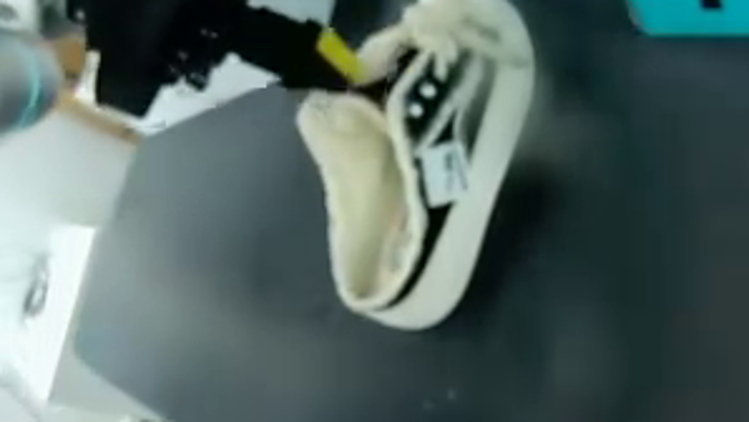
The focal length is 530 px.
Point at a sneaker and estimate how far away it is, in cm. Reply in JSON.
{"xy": [410, 162], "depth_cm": 28.9}
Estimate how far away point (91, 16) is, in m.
0.264
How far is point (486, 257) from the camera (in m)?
0.325
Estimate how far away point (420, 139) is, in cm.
29.2
